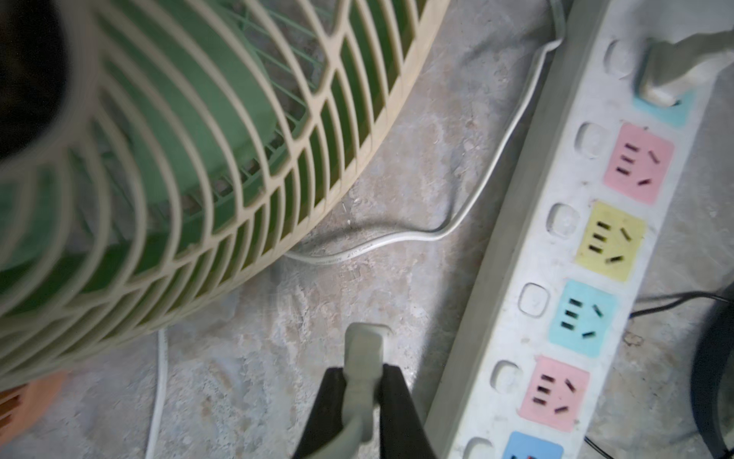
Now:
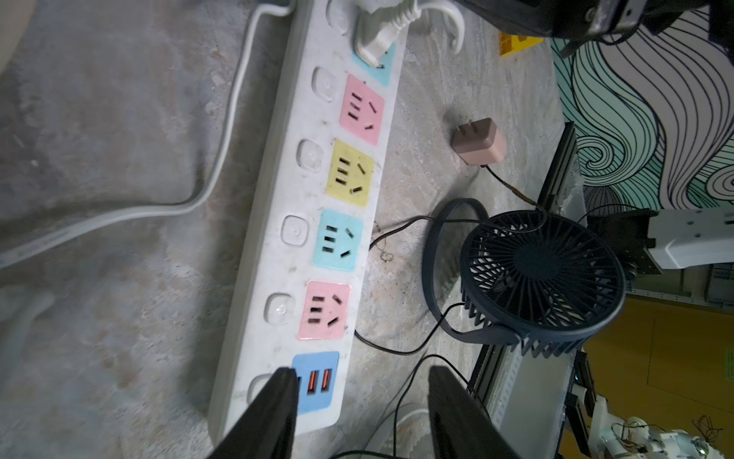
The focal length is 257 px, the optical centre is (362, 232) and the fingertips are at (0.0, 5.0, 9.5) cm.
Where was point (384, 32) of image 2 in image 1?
[704, 66]
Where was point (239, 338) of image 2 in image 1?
[465, 394]
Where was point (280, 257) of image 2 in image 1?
[515, 325]
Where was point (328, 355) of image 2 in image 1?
[549, 445]
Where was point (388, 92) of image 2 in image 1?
[682, 134]
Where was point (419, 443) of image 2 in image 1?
out of view
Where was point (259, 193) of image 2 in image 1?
[493, 253]
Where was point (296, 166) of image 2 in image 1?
[544, 232]
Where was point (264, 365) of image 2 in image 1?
[483, 429]
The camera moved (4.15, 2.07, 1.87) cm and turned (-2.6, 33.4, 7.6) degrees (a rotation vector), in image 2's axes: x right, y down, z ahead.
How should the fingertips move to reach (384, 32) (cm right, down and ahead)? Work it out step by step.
In image 1: (704, 66)
Lens distortion: small
Corrected for the turn = (704, 66) rotated by (2.6, -33.4, -7.6) degrees = (443, 91)
Disparity in x = 443 − 384 = 59 px
Pixels from centre = 443 − 362 = 81 px
Depth = (focal length × move right − pixels from centre × move ahead) ÷ disparity = (257 × 4.15 − 81 × 1.87) ÷ 59 = (1066.55 − 151.47) ÷ 59 = 915.08 ÷ 59 = 15.5 cm
Right of the camera ≈ 1.3 cm
Down from the camera ≈ -11.3 cm
Offset = (right, down, depth) − fingertips = (1.3, -11.3, 15.5) − (0.0, 5.0, 9.5) = (1.3, -16.3, 6.0) cm
Is that point where the fingertips would close? no
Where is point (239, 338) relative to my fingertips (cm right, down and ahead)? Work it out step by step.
In image 1: (465, 394)
Lens distortion: small
Corrected for the turn = (465, 394) rotated by (2.6, -33.4, -7.6) degrees = (327, 363)
Disparity in x = 327 − 239 = 88 px
Pixels from centre = 327 − 362 = -35 px
Depth = (focal length × move right − pixels from centre × move ahead) ÷ disparity = (257 × 4.15 − (-35) × 1.87) ÷ 88 = (1066.55 − (-65.45)) ÷ 88 = 1132 ÷ 88 = 12.9 cm
Right of the camera ≈ -6.2 cm
Down from the camera ≈ 5.0 cm
Offset = (right, down, depth) − fingertips = (-6.2, 5.0, 12.9) − (0.0, 5.0, 9.5) = (-6.2, 0.0, 3.4) cm
Is that point where the fingertips would close? no
